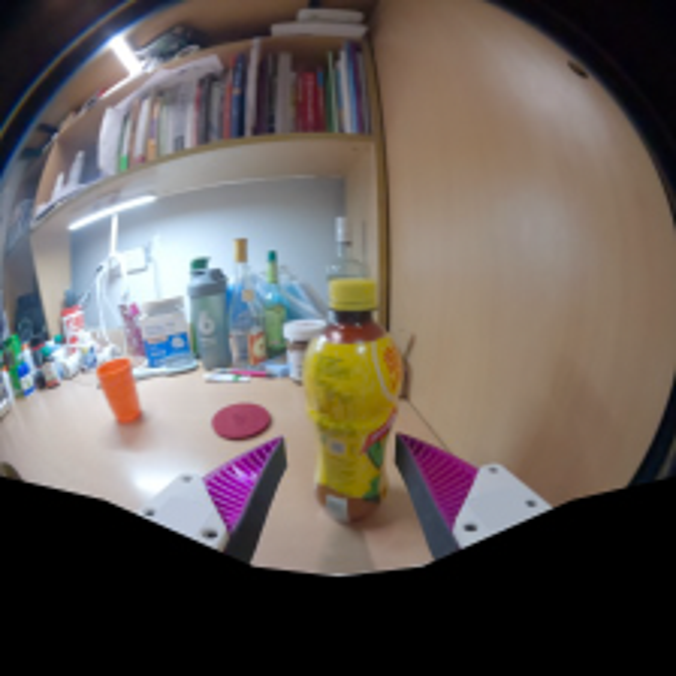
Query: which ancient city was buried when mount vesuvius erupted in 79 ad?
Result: pompeii was buried by the eruption, along with nearby towns like herculaneum.
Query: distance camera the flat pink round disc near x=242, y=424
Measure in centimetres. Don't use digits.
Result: thirty-five centimetres
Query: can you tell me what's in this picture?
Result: a gripper with two purple and black fingers is around a drink bottle with a yellow label on a cluttered desk, with other bottles, an orange cup, a dark red disc and a shelf of books behind it.
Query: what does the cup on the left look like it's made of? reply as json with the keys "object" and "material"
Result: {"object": "cup", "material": "plastic"}
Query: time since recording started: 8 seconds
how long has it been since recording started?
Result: 8 seconds
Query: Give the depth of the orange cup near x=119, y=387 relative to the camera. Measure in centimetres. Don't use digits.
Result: thirty centimetres
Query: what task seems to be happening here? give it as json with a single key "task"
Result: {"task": "grasping or releasing a drink bottle on a desk"}
